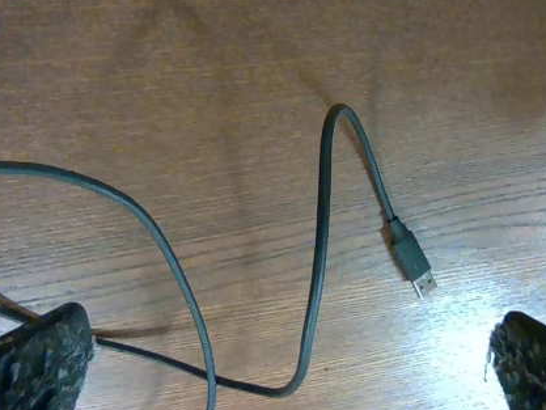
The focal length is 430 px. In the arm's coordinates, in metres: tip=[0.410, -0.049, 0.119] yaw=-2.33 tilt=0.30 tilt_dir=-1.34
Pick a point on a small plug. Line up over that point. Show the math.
Small plug: pixel (410, 257)
Going straight down, the gripper lands at: (259, 195)
Error right in the image ≈ 0.085 m
Error up in the image ≈ -0.038 m
Image right, in the arm's axes = (cos(yaw), sin(yaw)) = (cos(-2.33), sin(-2.33)) = (-0.688, -0.725)
Image up, in the arm's axes = (-sin(yaw), cos(yaw)) = (0.725, -0.688)
Move = error right × image right + error up × image up = 0.085 × (-0.688, -0.725) + (-0.038) × (0.725, -0.688) = (-0.086, -0.035) m
Goal = tip + move = (0.410, -0.049) + (-0.086, -0.035) = (0.324, -0.084) m
Distance to move = √((-0.086)² + (-0.035)²) = 0.093 m
Lined up to begin with (within 0.02 m)? 0.093 ≥ 0.02, so no
